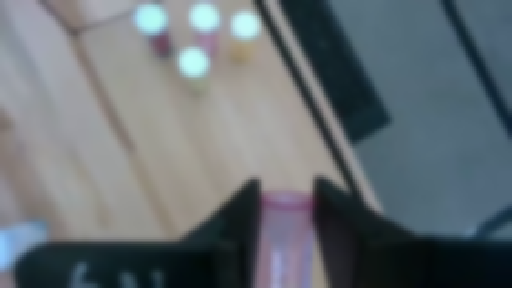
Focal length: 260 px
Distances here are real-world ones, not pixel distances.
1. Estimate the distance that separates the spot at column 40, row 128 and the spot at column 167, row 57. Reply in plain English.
The distance separating the spot at column 40, row 128 and the spot at column 167, row 57 is roughly 175 millimeters.
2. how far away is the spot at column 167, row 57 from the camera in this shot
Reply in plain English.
From the viewpoint of this photo, the spot at column 167, row 57 is 291 millimeters away.
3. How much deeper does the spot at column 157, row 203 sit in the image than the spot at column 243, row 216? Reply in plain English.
Compared with the spot at column 243, row 216, the spot at column 157, row 203 is farther from the lens by 246 millimeters.
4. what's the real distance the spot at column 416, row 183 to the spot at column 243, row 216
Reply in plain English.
A string stretched from the spot at column 416, row 183 to the spot at column 243, row 216 would measure 1445 millimeters.
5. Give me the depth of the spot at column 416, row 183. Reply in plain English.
Looking through the camera, the spot at column 416, row 183 is about 1281 millimeters away.
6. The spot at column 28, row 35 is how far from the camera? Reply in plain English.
In camera coordinates, the spot at column 28, row 35 has a depth of 310 millimeters.
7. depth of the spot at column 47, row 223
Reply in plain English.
From the viewpoint of this photo, the spot at column 47, row 223 is 298 millimeters away.
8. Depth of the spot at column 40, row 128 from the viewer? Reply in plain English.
The depth of the spot at column 40, row 128 is 305 millimeters.
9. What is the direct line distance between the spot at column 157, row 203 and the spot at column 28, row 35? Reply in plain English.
The spot at column 157, row 203 and the spot at column 28, row 35 are 255 millimeters apart.
